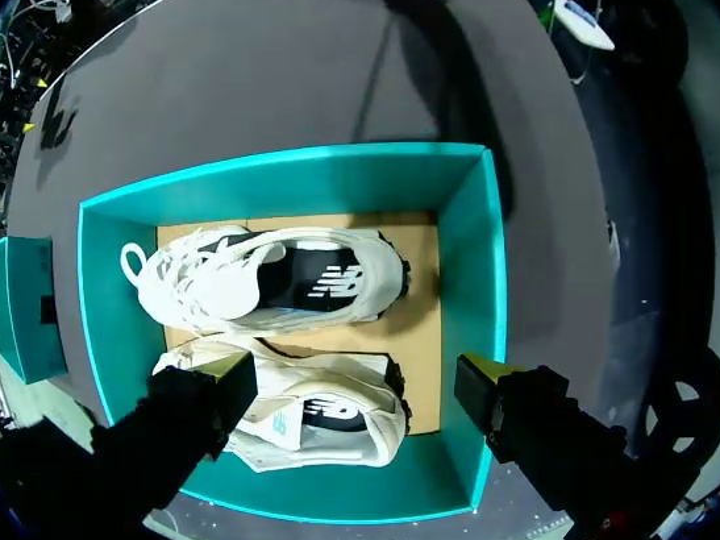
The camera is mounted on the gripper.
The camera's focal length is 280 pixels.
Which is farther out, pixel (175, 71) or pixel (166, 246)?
pixel (175, 71)
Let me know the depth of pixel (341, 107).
29.6 centimeters
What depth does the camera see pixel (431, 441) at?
27.8 centimeters
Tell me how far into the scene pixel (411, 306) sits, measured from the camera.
29.5 centimeters
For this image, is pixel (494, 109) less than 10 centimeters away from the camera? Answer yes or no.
no
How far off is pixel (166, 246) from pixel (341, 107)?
25.6 centimeters
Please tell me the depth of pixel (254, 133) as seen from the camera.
29.9 centimeters
